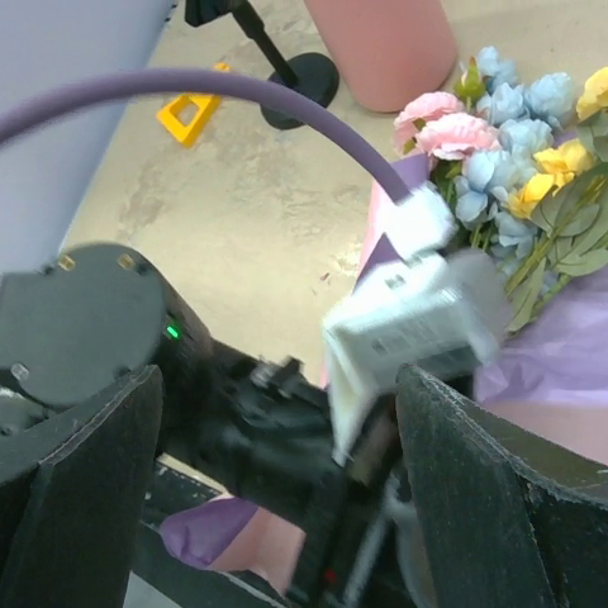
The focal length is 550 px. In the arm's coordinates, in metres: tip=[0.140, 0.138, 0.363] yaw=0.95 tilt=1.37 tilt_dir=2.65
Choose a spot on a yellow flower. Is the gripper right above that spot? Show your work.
Yellow flower: pixel (525, 199)
Going straight down, the gripper lands at: (341, 448)
Gap right in the picture ≈ 0.072 m
Gap up in the picture ≈ 0.248 m
Picture right, in the arm's axes = (cos(yaw), sin(yaw)) = (cos(0.95), sin(0.95)) = (0.582, 0.813)
Picture up, in the arm's axes = (-sin(yaw), cos(yaw)) = (-0.813, 0.582)
Move = gap right · picture right + gap up · picture up = 0.072 · (0.582, 0.813) + 0.248 · (-0.813, 0.582) = (-0.160, 0.203) m
Goal = tip + move = (0.140, 0.138) + (-0.160, 0.203) = (-0.020, 0.341) m
Distance to move = √((-0.160)² + 0.203²) = 0.258 m
Lined up (within 0.02 m)? 0.258 ≥ 0.02, so no
